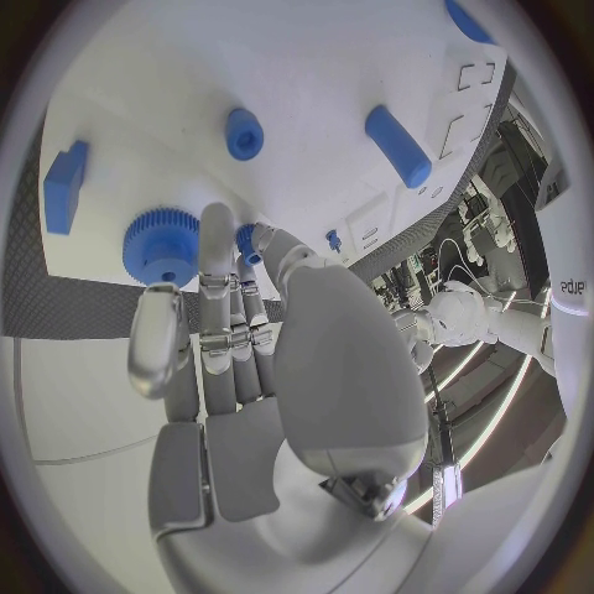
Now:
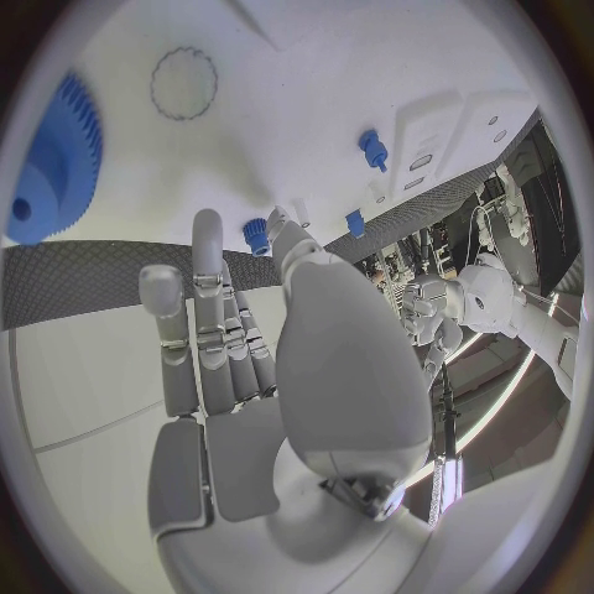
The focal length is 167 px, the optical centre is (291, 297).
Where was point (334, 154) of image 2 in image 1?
[311, 245]
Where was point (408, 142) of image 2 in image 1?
[357, 228]
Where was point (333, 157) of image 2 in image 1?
[311, 247]
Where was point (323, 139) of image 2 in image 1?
[304, 242]
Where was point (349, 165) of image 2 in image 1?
[321, 247]
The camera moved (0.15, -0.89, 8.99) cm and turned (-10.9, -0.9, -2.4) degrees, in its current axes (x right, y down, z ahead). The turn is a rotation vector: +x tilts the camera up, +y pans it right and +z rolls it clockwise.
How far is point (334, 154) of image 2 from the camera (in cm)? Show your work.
In image 1: (311, 245)
Lens distortion: too large to triangulate
Depth ≈ 9.2 cm
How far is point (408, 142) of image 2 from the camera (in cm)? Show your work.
In image 1: (357, 228)
Lens distortion: too large to triangulate
Depth ≈ 8.4 cm
